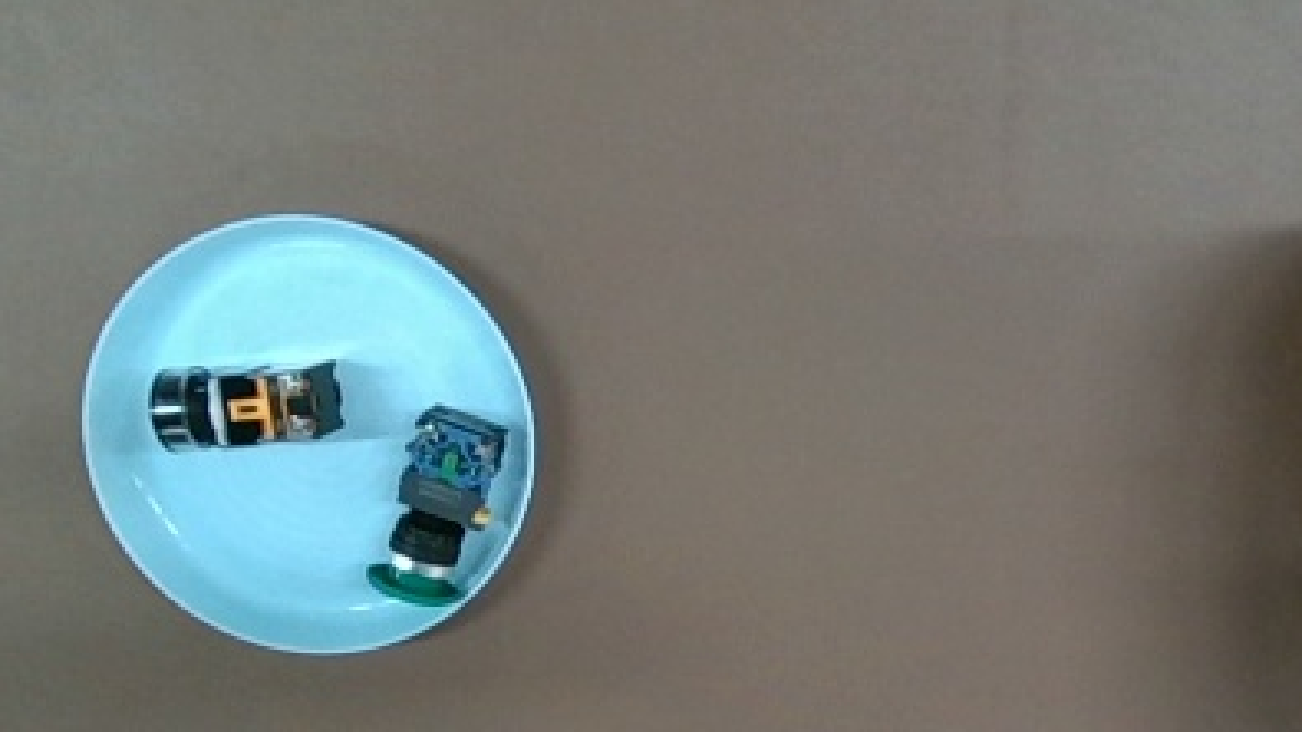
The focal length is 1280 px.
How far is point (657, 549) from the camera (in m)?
0.56
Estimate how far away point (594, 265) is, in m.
0.53
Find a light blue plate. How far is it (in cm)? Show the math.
Pixel: (262, 539)
Opposite edges: (84, 433), (532, 433)
Span in pixels = 532 - 84 = 448 px
Real span ≈ 18.6 cm
Distance = focal length × real span / span in pixels = 1280 × 18.6 / 448 = 53.1 cm
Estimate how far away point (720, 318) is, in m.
0.54
